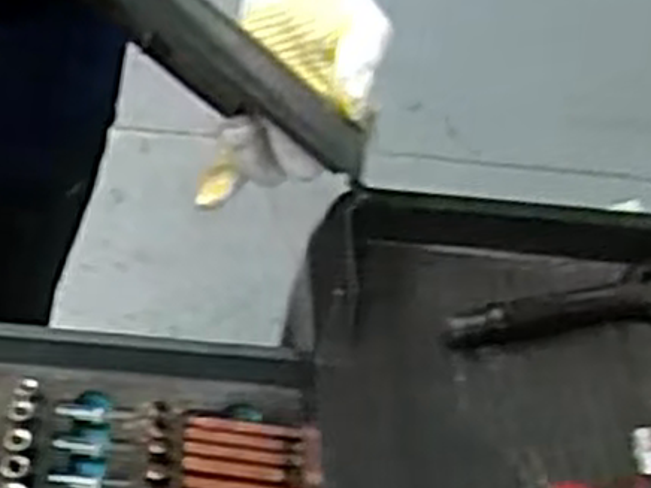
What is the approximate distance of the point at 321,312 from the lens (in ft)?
2.190

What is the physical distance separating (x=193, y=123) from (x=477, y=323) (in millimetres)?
1486

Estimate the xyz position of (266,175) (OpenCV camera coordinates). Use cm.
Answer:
(-3.5, -4.0, 68.5)

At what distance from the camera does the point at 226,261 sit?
6.428ft

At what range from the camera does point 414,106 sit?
2.271 m

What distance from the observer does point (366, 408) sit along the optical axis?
0.654 metres

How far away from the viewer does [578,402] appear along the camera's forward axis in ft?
2.241

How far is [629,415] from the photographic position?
2.233 ft

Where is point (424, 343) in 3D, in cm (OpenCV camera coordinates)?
(5.5, 5.7, 67.6)

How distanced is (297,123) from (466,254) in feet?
0.636

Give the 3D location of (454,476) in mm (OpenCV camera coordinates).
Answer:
(67, 123, 629)

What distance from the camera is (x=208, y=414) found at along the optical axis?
0.737 m

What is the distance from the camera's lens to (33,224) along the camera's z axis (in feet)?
3.192

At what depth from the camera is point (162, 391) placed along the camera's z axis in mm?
746
